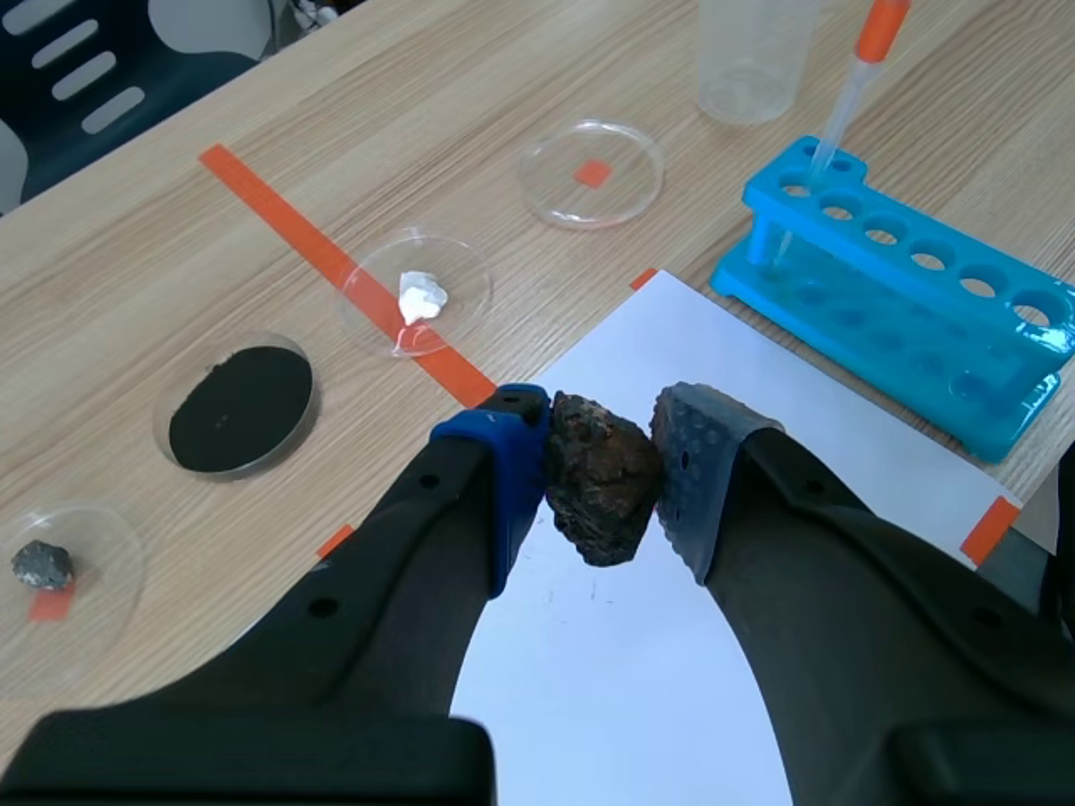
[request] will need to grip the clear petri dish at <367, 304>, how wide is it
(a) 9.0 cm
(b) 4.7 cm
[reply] (a) 9.0 cm
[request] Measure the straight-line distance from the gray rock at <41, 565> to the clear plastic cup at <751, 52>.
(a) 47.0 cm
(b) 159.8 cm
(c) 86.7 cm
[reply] (a) 47.0 cm
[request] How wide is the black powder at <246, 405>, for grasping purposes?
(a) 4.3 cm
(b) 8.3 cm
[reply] (b) 8.3 cm
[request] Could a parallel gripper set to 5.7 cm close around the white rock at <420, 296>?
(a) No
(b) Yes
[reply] (b) Yes
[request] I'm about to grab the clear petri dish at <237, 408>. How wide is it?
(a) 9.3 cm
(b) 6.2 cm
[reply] (a) 9.3 cm
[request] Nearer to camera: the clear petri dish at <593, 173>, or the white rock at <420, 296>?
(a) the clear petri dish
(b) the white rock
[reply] (b) the white rock
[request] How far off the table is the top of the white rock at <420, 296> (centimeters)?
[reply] 1.7 cm
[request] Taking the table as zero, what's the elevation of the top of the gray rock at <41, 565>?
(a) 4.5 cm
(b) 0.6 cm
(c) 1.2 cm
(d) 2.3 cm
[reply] (d) 2.3 cm
